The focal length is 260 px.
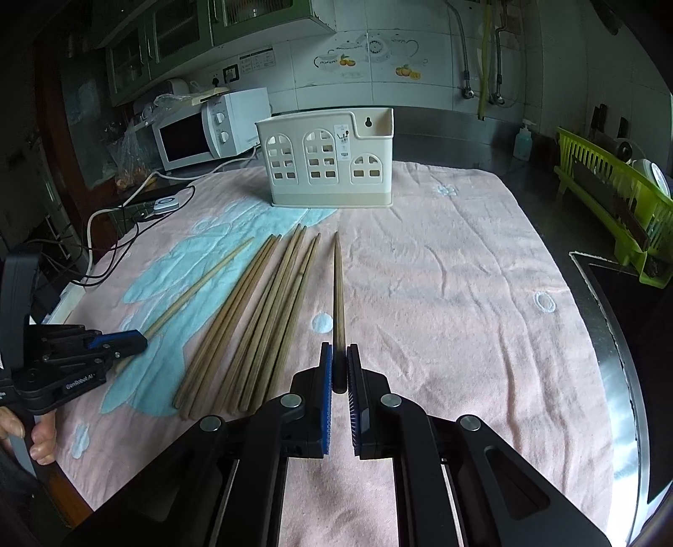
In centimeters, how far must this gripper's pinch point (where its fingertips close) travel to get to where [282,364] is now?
7.8

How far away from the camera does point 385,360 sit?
7.44 inches

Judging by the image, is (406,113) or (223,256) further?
(406,113)

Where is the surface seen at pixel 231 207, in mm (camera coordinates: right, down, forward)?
(-190, -144, 432)

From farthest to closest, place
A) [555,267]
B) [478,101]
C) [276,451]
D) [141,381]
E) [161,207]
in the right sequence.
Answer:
[478,101], [161,207], [555,267], [141,381], [276,451]

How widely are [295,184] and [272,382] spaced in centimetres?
29.3

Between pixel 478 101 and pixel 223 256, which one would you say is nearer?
pixel 223 256

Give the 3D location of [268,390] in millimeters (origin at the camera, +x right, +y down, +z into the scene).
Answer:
(-49, 76, 174)

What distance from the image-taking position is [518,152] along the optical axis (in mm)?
680

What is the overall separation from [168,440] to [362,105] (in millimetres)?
1168

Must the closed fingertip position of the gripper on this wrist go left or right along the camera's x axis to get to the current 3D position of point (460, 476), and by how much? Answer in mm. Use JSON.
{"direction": "right", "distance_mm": 34}

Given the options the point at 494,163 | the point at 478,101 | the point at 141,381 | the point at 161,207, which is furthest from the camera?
the point at 478,101

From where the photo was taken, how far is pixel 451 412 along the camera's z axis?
0.149m

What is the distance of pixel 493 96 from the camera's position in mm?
674

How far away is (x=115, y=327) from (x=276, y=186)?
31.2 centimetres

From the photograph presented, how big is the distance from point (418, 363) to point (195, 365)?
183 mm

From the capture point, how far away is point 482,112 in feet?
2.449

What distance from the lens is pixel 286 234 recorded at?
0.331 metres

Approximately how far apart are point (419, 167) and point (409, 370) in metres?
0.462

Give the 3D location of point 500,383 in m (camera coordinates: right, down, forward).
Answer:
(0.125, 0.073, 0.158)

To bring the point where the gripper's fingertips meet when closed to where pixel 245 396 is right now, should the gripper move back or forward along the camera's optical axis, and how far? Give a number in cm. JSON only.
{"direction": "forward", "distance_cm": 4.1}

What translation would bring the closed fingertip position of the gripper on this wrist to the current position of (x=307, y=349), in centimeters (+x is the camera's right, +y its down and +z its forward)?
(-2.3, 1.4, 7.4)

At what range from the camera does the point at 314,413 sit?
77 millimetres

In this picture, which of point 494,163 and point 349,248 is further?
point 494,163

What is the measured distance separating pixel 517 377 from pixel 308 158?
0.355 m

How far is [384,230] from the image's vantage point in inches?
12.46

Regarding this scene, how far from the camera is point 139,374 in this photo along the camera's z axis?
189 mm
